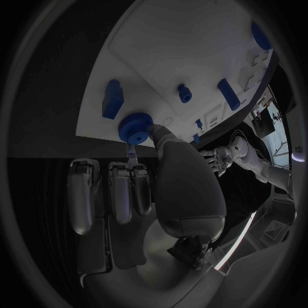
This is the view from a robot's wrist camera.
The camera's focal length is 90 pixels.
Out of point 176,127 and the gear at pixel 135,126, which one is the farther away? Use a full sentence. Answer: Ranking point 176,127 and the gear at pixel 135,126 by depth, the farther comes out as point 176,127.
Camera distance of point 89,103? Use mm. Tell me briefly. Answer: The depth of point 89,103 is 76 millimeters.
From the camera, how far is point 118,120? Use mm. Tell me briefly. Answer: Measured from the camera, point 118,120 is 118 millimeters away.
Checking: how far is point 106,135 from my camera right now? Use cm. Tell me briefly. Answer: Looking through the camera, point 106,135 is about 13.6 centimeters away.
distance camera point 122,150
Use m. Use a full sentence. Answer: Seen from the camera, point 122,150 lies at a depth of 0.215 meters.
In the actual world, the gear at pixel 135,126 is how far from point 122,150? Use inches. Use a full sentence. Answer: The Euclidean distance from the gear at pixel 135,126 to point 122,150 measures 4.2 inches.
